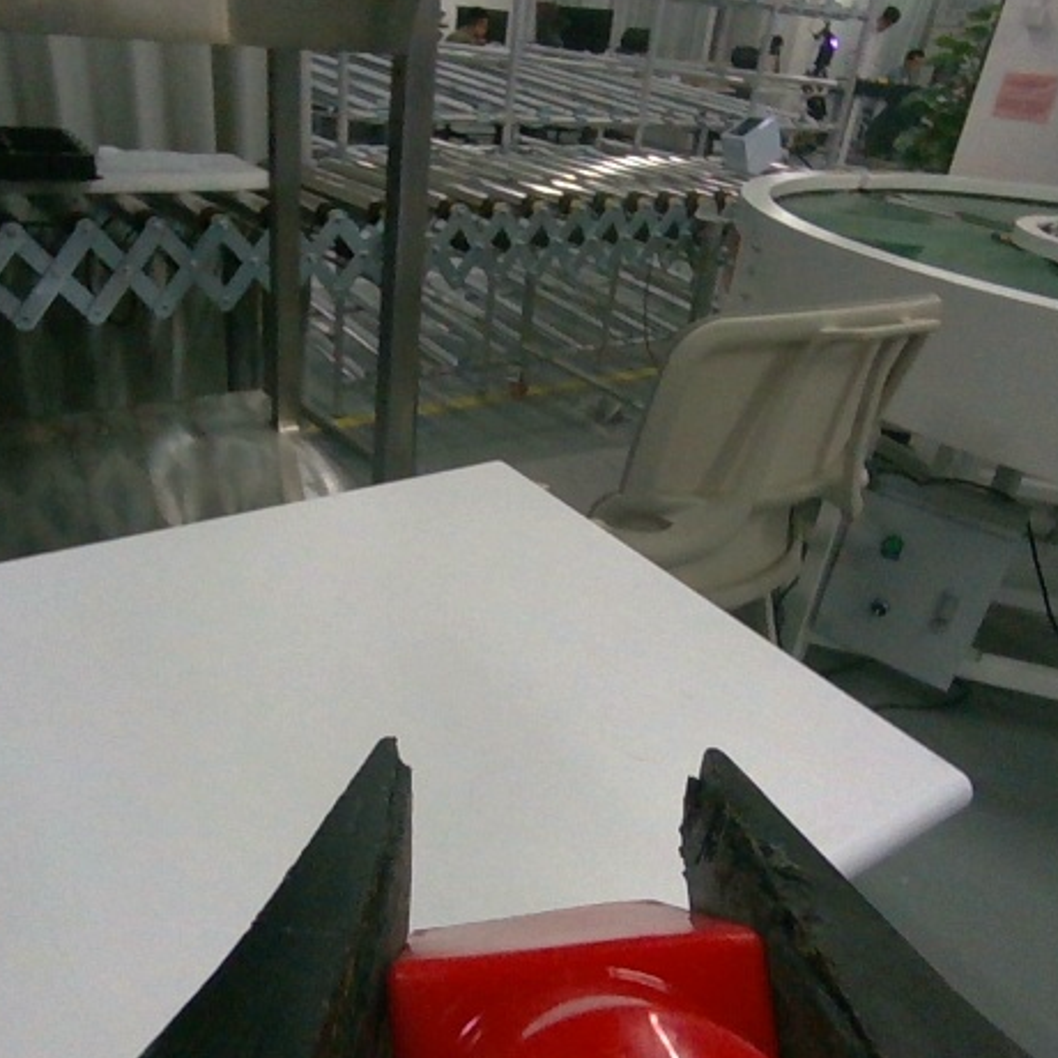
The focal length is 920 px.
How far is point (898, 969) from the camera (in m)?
0.069
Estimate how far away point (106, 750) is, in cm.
51.3
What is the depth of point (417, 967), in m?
0.077
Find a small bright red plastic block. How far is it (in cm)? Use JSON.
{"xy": [615, 997], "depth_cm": 7.0}
